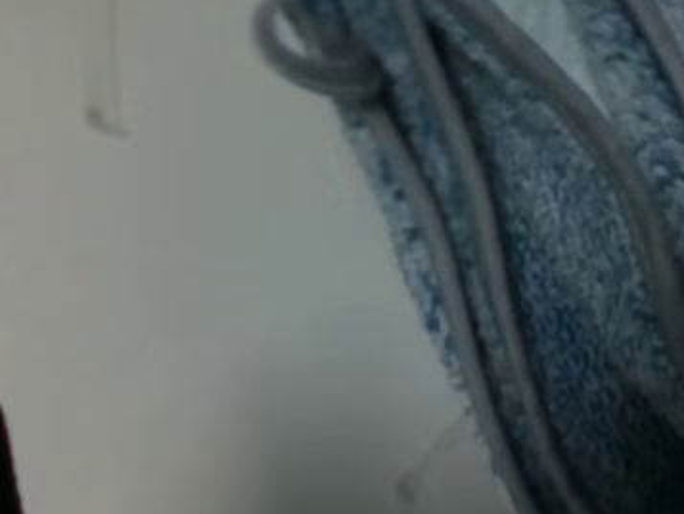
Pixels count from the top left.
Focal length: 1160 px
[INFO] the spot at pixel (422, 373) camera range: 260 millimeters
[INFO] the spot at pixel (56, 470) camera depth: 107 millimeters
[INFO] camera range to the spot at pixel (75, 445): 111 millimeters
